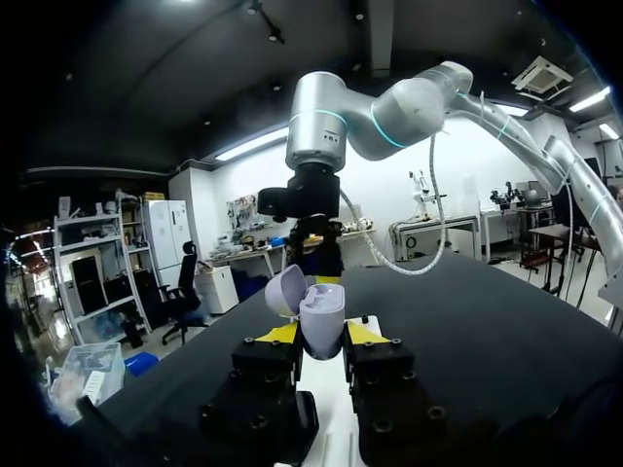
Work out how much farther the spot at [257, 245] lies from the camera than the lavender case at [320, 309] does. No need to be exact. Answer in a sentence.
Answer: The depth of the spot at [257, 245] exceeds that of the lavender case at [320, 309] by 3.2 m.
